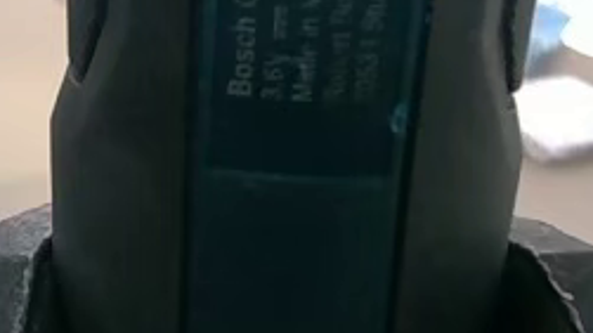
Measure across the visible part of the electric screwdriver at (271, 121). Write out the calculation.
Actual span ≈ 3.5 cm
Edge pixels: (55, 117), (516, 127)
Span in the image = √((516 − 55)² + (127 − 117)²) = 461 px
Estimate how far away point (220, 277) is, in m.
0.066
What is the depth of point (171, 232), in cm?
6.6
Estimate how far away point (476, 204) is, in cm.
6.8
